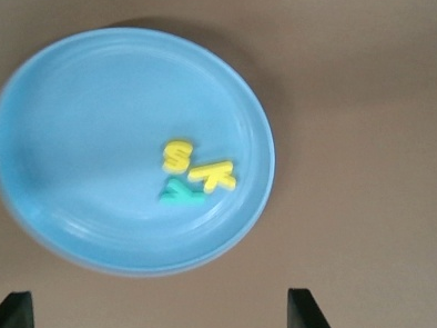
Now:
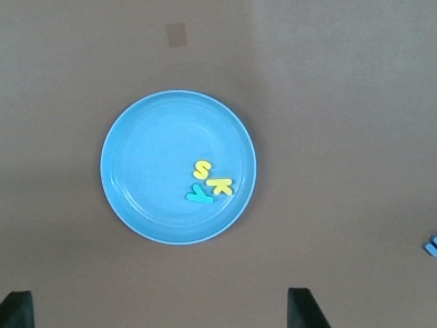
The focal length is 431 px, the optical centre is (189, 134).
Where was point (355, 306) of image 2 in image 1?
out of view
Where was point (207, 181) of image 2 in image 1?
[191, 172]
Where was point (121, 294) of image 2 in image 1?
[96, 325]
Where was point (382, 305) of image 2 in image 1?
out of view
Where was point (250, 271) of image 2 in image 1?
[278, 278]
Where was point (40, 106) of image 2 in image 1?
out of view
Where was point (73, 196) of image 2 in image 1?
out of view
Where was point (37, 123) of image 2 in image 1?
out of view
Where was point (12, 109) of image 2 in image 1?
out of view
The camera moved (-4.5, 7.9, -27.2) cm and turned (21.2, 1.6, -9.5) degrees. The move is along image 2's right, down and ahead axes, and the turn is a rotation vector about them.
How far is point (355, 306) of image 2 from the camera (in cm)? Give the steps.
In image 1: out of view, so can't triangulate
Depth by eye ≈ 57.5 cm
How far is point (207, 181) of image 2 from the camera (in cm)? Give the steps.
In image 1: (191, 172)
Lens distortion: small
Without the rotation = (191, 172) rotated by (-21.2, -1.6, 9.5) degrees = (157, 344)
Shift in y = 344 − 181 = 163 px
Pixels from centre = 344 − 134 = 210 px
Depth = (focal length × move down − pixels from centre × move ahead) / shift = (431 × 7.9 − 210 × (-27.2)) / 163 = (3404.9 − (-5712)) / 163 = 9116.9 / 163 = 55.9 cm
